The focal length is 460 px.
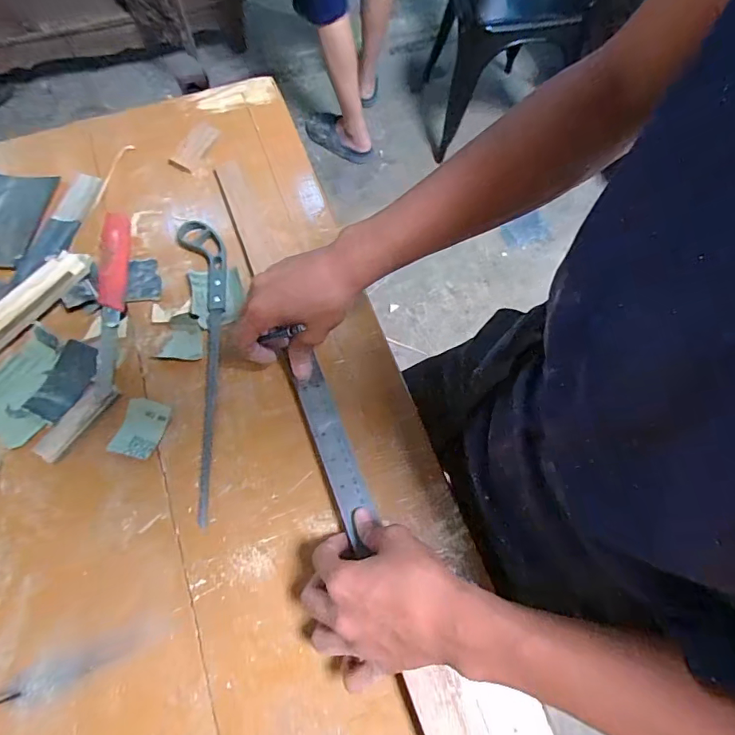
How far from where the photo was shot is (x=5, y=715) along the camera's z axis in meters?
0.357

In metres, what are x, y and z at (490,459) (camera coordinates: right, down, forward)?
(0.102, 0.076, 0.381)

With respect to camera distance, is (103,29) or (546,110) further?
(103,29)

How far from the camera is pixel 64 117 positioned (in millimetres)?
1719

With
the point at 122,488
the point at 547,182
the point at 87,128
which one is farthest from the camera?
the point at 87,128

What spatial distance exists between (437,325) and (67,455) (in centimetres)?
111.0

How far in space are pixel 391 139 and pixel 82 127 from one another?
4.046 ft

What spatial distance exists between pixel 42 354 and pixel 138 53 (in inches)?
64.38

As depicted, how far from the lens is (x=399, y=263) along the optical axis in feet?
1.257

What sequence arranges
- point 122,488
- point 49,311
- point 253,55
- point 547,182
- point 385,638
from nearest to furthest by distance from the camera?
point 385,638 → point 547,182 → point 122,488 → point 49,311 → point 253,55

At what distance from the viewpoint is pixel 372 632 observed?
313 millimetres

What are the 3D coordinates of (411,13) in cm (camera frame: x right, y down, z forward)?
(18.0, -143.9, 186.7)

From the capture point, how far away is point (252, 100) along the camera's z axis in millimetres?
605

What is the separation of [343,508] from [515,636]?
0.174 metres

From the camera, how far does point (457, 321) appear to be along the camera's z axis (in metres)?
1.407

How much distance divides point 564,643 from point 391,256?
29.0 centimetres

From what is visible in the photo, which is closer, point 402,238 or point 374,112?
point 402,238

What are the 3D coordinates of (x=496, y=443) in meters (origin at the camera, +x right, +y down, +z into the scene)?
(0.103, 0.061, 0.368)

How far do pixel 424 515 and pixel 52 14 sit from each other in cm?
184.9

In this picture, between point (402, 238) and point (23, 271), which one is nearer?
point (402, 238)

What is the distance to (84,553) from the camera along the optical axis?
15.89 inches

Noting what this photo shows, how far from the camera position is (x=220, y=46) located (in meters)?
1.681

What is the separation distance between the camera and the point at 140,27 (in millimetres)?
1483
